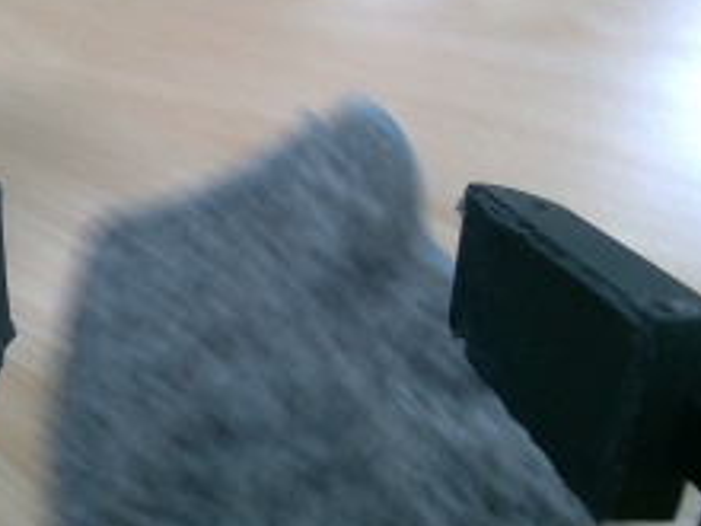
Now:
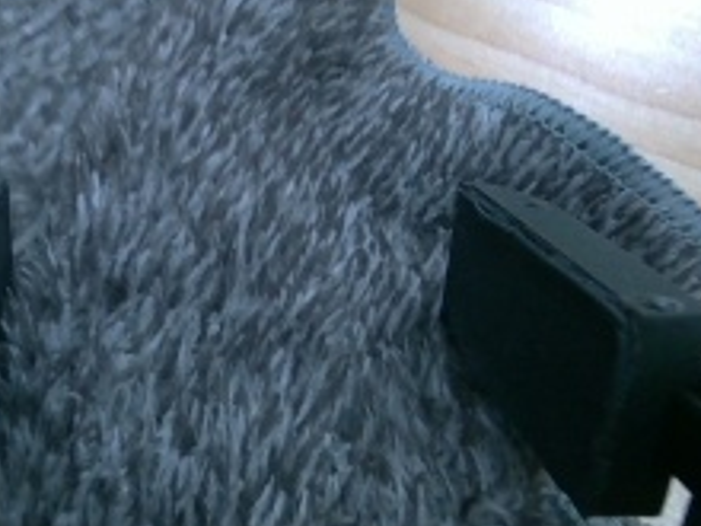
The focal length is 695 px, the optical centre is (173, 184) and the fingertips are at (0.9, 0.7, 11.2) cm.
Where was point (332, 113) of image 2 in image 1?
[383, 312]
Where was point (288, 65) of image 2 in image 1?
[344, 281]
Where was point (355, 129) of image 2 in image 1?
[401, 321]
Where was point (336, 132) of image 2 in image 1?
[385, 324]
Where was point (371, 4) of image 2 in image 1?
[405, 237]
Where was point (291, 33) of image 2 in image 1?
[345, 257]
